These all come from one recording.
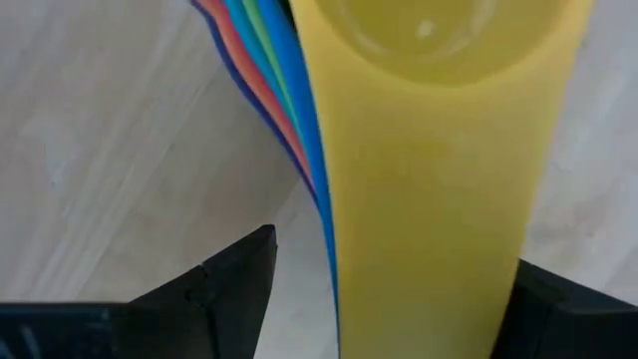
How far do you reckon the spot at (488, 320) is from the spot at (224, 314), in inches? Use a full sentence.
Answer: The actual distance between the spot at (488, 320) and the spot at (224, 314) is close to 2 in.
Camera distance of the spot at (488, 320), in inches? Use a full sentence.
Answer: From the viewpoint of this photo, the spot at (488, 320) is 3 in away.
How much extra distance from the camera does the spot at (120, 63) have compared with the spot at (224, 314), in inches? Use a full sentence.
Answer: The extra depth of the spot at (120, 63) over the spot at (224, 314) is 2 in.
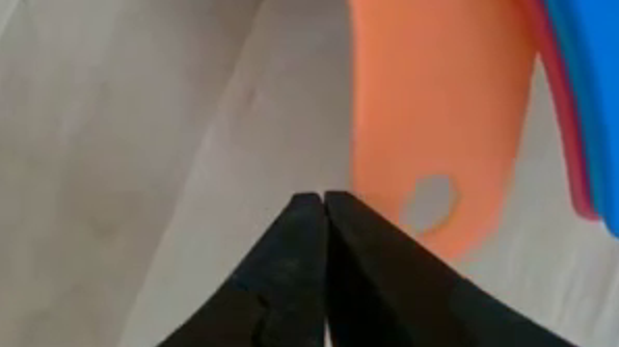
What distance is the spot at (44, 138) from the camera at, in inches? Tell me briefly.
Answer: The spot at (44, 138) sits 5 in from the camera.
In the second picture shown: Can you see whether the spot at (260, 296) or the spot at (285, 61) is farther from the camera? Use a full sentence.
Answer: Between the spot at (285, 61) and the spot at (260, 296), the one that lies farther from the camera is the spot at (285, 61).
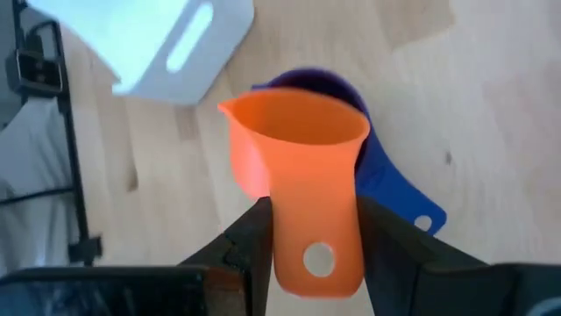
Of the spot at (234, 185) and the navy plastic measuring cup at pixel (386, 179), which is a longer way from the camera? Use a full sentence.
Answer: Of the spot at (234, 185) and the navy plastic measuring cup at pixel (386, 179), the more remote from the camera is the spot at (234, 185).
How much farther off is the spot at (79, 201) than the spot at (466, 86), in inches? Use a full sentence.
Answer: With the spot at (466, 86) set to zero depth, the spot at (79, 201) sits at 5 in.
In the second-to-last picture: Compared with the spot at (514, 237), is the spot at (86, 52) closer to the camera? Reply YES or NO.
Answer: YES
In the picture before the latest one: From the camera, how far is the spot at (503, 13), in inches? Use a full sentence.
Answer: From where the picture was taken, the spot at (503, 13) is about 5 in away.
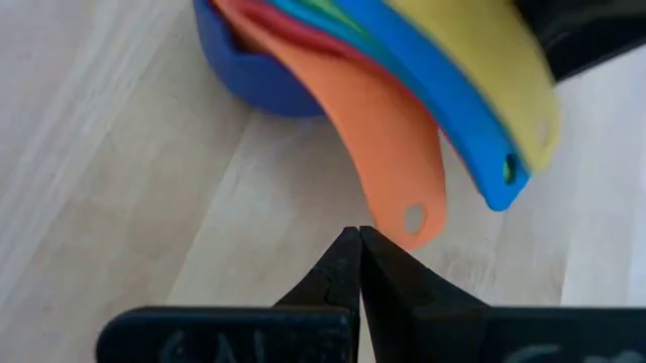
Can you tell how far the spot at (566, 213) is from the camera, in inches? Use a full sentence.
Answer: The estimated depth of the spot at (566, 213) from the camera is 7 in.
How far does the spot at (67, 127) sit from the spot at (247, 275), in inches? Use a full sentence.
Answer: distance from the spot at (247, 275) to the spot at (67, 127) is roughly 4 in
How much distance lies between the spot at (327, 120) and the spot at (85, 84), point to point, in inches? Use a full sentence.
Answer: Measured in 3D, the distance from the spot at (327, 120) to the spot at (85, 84) is 4 in.
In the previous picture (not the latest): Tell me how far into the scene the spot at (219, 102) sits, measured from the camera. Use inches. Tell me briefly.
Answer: The spot at (219, 102) sits 10 in from the camera.
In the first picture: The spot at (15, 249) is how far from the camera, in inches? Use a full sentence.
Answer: The distance from the camera to the spot at (15, 249) is 5 in.
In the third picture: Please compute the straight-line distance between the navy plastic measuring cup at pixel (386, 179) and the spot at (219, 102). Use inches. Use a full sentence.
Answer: The segment joining the navy plastic measuring cup at pixel (386, 179) and the spot at (219, 102) has a length of 6 in.
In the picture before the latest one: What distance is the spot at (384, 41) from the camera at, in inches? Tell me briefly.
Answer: The scene depth at the spot at (384, 41) is 8 in.
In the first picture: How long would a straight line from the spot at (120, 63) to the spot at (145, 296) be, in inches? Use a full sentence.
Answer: A string stretched from the spot at (120, 63) to the spot at (145, 296) would measure 4 in.
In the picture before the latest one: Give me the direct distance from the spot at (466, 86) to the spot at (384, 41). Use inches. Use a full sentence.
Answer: Between the spot at (466, 86) and the spot at (384, 41), the distance is 3 in.
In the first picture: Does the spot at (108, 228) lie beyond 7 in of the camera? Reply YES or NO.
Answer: NO
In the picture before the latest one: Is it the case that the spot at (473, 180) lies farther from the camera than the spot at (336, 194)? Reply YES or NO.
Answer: YES
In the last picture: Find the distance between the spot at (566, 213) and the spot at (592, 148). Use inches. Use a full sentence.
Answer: The vector from the spot at (566, 213) to the spot at (592, 148) has a length of 2 in.
